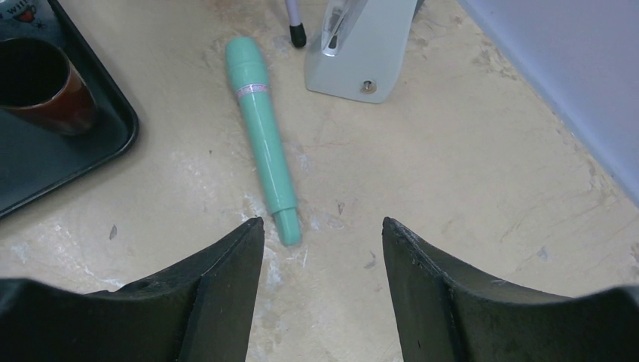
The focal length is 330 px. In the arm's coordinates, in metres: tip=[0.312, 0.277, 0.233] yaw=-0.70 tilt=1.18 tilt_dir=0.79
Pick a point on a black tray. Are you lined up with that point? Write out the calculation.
Black tray: at (47, 158)
Where the gripper would land if lowered straight down: (283, 281)
Offset right in the image: about -0.246 m
Offset up in the image: about 0.116 m
Image right, in the arm's axes = (cos(yaw), sin(yaw)) = (cos(-0.70), sin(-0.70)) = (0.765, -0.644)
Image up, in the arm's axes = (-sin(yaw), cos(yaw)) = (0.644, 0.765)
Move = offset right * image right + offset up * image up = -0.246 * (0.765, -0.644) + 0.116 * (0.644, 0.765) = (-0.113, 0.247) m
New position = tip + move = (0.312, 0.277) + (-0.113, 0.247) = (0.199, 0.524) m
Length of the move = sqrt((-0.113)^2 + 0.247^2) = 0.272 m
Lined up (within 0.02 m)? 0.272 >= 0.02, so no
